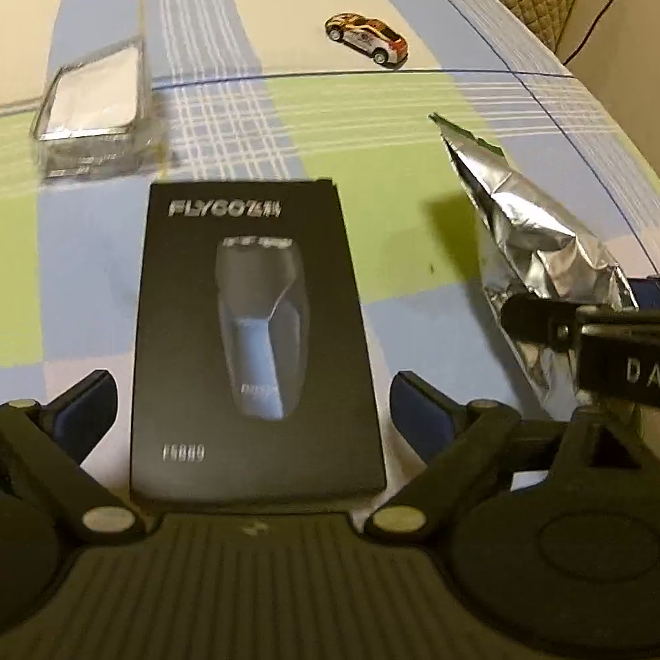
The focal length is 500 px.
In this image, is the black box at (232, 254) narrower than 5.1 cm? Nope
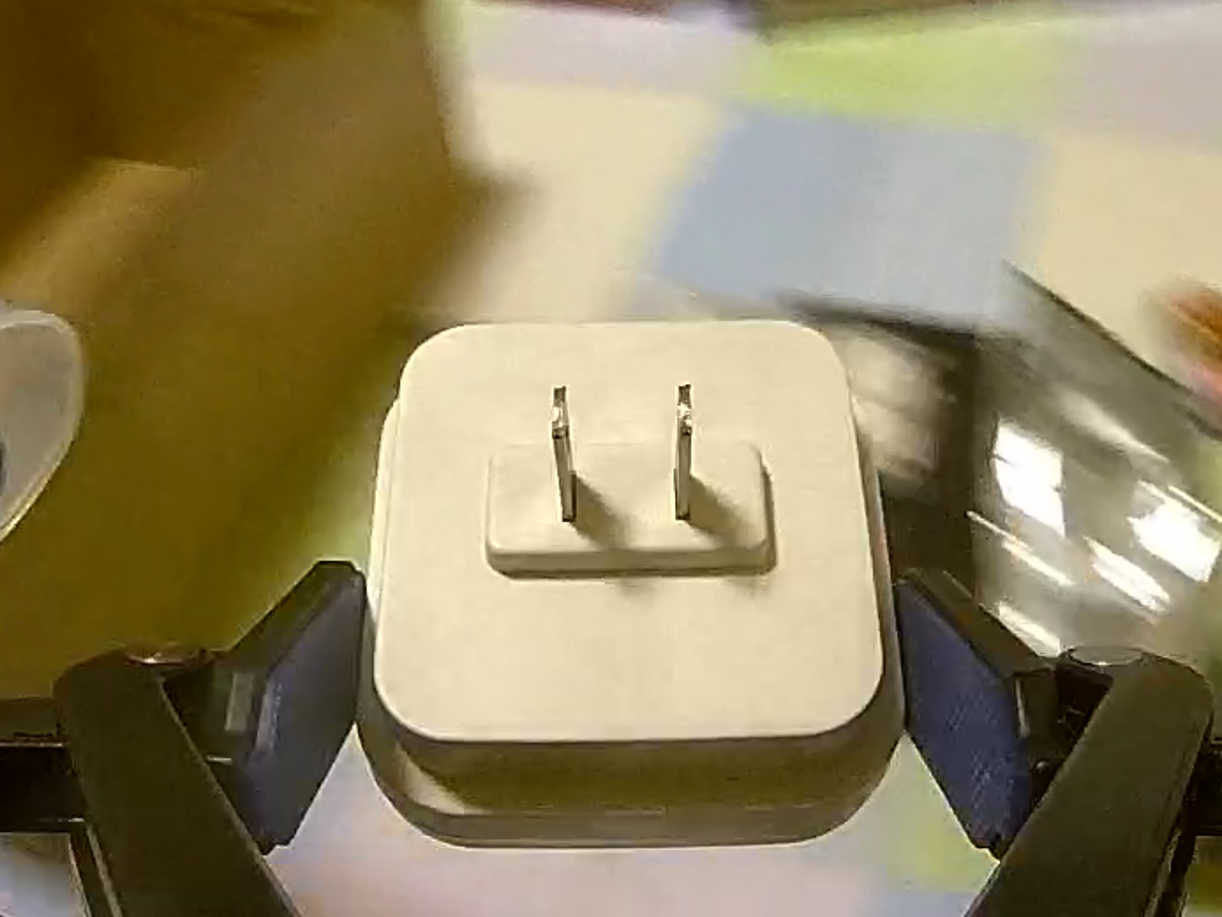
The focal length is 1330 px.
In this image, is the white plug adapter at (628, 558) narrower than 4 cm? Nope
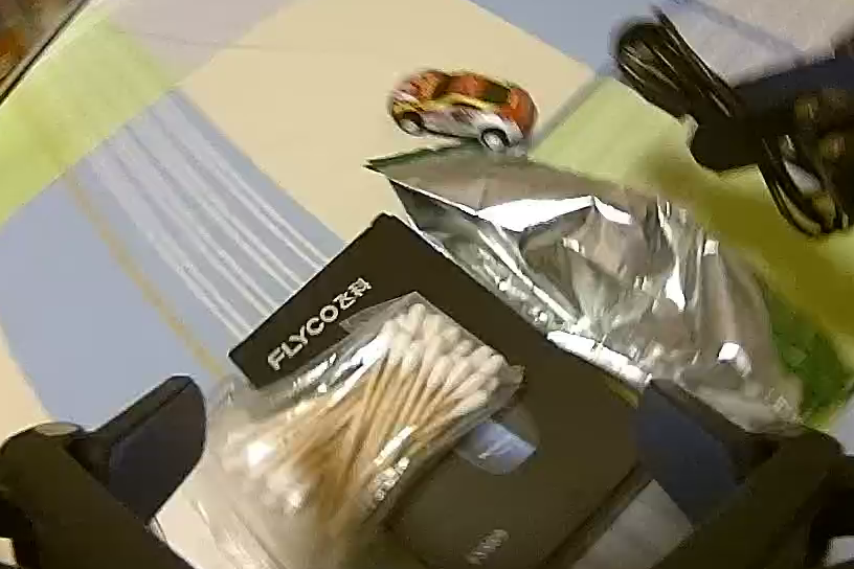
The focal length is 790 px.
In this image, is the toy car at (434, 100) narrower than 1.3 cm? Nope
